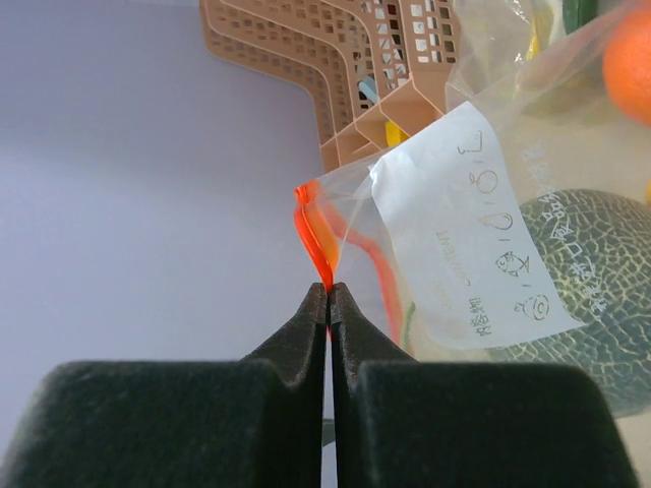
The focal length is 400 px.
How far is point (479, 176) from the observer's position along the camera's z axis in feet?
0.585

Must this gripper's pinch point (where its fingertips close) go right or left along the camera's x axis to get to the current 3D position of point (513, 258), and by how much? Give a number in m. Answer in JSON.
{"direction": "right", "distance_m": 0.083}

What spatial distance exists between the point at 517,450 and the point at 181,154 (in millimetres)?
735

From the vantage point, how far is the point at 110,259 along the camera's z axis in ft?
2.113

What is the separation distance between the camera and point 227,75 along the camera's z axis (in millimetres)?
718

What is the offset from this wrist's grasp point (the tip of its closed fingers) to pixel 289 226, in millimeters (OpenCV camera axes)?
(-79, -59, 603)

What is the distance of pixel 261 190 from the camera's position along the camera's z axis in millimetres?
736

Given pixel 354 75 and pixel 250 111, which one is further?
pixel 250 111

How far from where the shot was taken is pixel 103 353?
0.634 metres

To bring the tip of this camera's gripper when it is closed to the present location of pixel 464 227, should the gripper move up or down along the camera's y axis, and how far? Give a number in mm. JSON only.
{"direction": "up", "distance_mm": 26}

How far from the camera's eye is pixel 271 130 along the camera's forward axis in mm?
744

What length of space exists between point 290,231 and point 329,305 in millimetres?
639

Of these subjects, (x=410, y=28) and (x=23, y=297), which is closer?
(x=410, y=28)

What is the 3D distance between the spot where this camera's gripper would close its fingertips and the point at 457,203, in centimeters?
7.6

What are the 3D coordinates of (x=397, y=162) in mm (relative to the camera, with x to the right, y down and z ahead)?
(30, -40, 183)

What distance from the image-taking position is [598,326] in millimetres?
180

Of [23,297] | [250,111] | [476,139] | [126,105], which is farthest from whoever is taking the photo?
[250,111]

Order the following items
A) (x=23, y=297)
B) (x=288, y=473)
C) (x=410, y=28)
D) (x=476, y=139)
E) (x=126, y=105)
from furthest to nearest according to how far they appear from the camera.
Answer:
(x=126, y=105) → (x=23, y=297) → (x=410, y=28) → (x=476, y=139) → (x=288, y=473)

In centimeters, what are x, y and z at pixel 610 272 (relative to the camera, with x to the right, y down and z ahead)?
(12.8, 1.1, 18.1)

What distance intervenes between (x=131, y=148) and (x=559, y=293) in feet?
2.218

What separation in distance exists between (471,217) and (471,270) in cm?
2.5

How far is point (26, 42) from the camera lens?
24.00 inches

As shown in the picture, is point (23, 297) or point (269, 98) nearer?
point (23, 297)

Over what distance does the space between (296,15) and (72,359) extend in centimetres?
63.3

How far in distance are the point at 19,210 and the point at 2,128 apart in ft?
0.413

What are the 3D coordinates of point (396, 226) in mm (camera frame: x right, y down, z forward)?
(30, -11, 187)

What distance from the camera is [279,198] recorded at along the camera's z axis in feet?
2.450
